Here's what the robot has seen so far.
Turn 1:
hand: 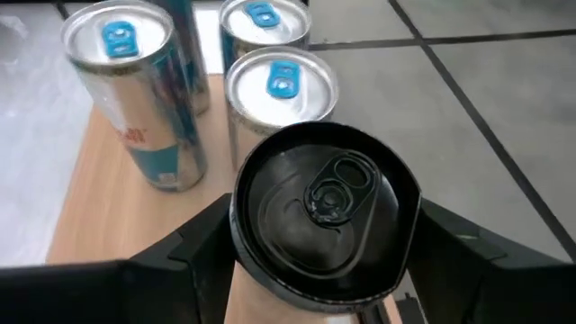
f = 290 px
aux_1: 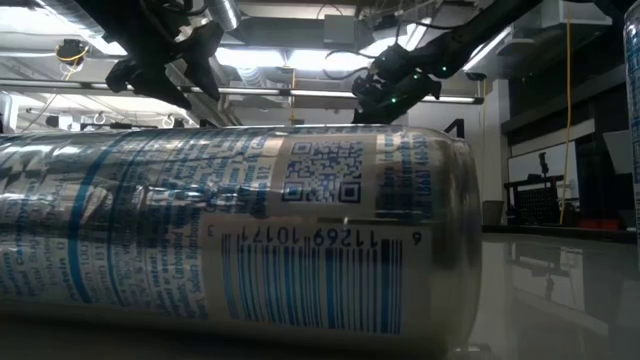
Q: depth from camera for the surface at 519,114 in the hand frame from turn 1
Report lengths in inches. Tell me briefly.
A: 58.8 inches or so.
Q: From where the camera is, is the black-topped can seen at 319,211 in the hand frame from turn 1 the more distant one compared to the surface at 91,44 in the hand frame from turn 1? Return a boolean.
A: False
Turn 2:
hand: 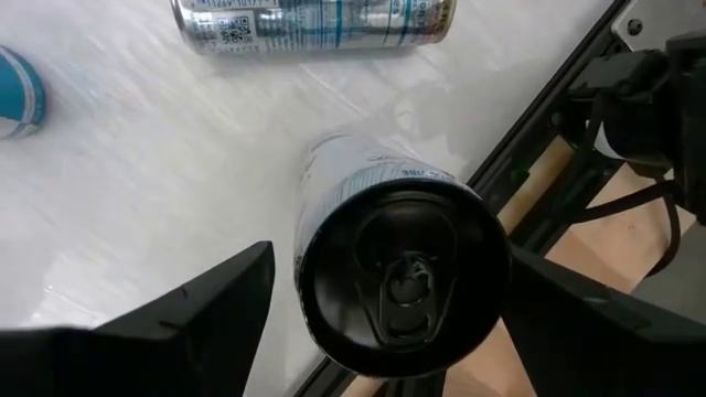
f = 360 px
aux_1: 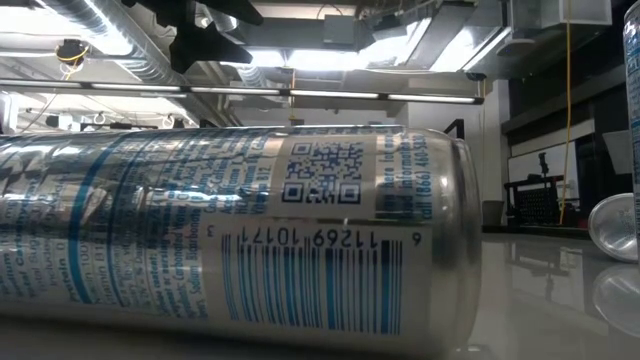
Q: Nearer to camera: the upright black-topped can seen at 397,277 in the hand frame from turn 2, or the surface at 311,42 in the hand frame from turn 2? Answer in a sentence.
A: The upright black-topped can seen at 397,277 in the hand frame from turn 2 sits closer.
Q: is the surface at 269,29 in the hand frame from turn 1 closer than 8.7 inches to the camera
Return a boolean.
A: True
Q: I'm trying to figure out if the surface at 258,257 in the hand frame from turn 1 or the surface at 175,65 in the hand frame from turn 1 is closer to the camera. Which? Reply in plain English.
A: Looks like the surface at 258,257 in the hand frame from turn 1.
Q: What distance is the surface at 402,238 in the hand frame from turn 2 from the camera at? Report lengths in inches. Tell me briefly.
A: 4.0 inches from the camera.
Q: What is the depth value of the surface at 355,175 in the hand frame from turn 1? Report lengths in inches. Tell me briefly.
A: Estimated at 3.5 inches.
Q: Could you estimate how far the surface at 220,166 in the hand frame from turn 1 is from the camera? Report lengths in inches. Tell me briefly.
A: Looks like 10.2 inches.
